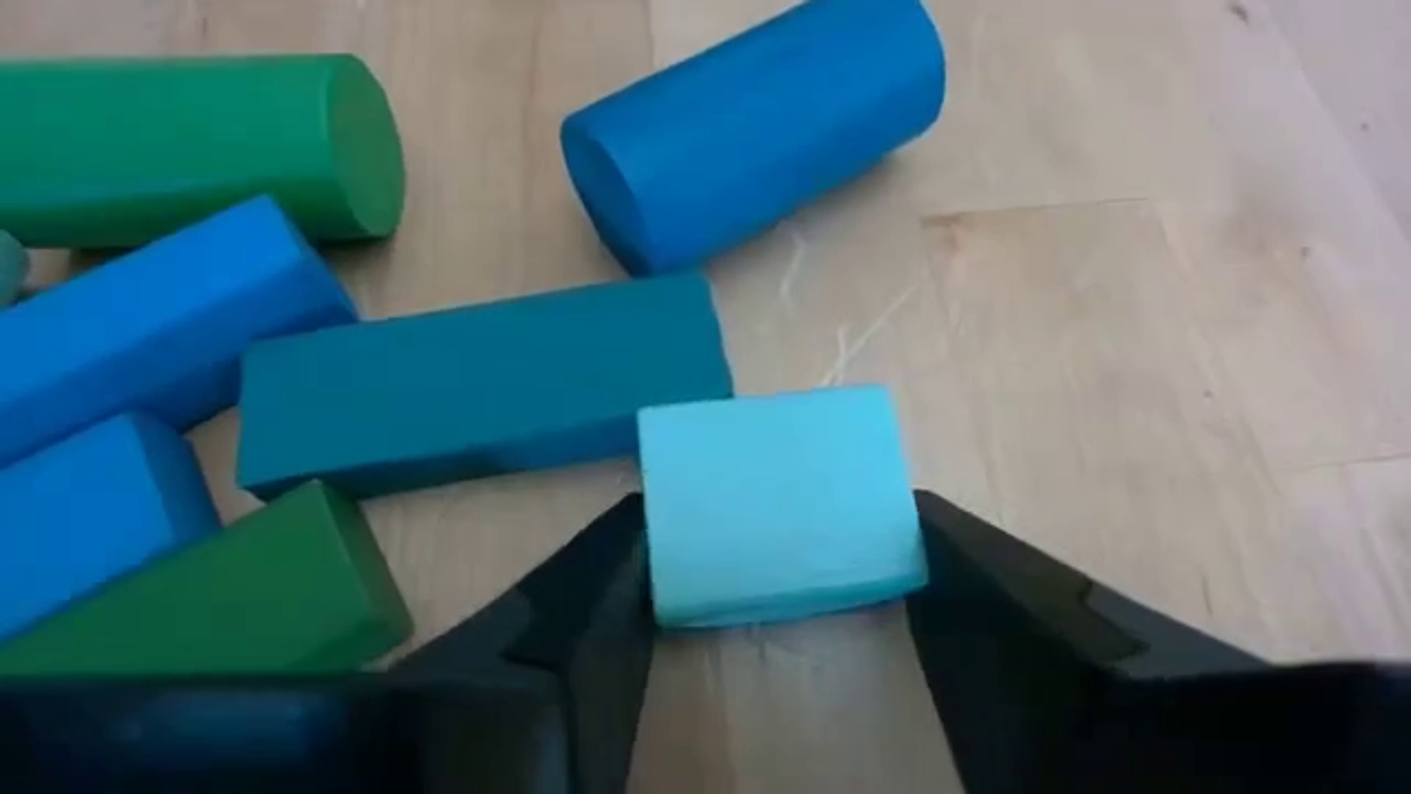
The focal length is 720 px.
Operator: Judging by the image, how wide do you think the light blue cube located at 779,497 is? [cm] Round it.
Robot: Roughly 3cm.
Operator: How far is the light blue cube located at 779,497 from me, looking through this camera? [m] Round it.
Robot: Roughly 0.09m.
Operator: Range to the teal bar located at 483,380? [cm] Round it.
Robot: 10cm, roughly.
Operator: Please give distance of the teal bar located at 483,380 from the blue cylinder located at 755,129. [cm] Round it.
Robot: About 5cm, straight-line.
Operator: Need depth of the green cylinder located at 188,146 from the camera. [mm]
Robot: About 105mm.
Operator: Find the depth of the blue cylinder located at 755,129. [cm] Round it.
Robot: 11cm, roughly.
